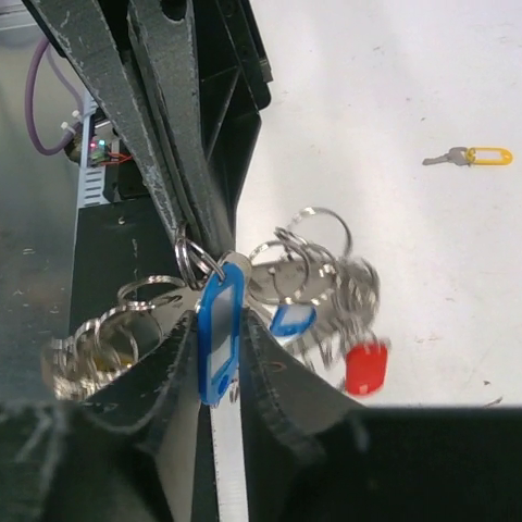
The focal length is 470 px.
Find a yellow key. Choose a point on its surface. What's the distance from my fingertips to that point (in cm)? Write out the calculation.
Where the fingertips would meet: pixel (219, 321), depth ~ 14.9 cm
Yellow key: pixel (496, 157), depth ~ 49.2 cm
Forward = object depth - fingertip depth = 49.2 - 14.9 = 34.3 cm
Right of the fingertips ~ 28.9 cm
Down from the fingertips ~ -13.2 cm
Total distance = sqrt(forward**2 + right**2 + down**2) = sqrt(34.3**2 + 28.9**2 + (-13.2)**2) = 46.8 cm
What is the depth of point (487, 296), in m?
0.419
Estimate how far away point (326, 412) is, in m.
0.071
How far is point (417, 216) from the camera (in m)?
0.466
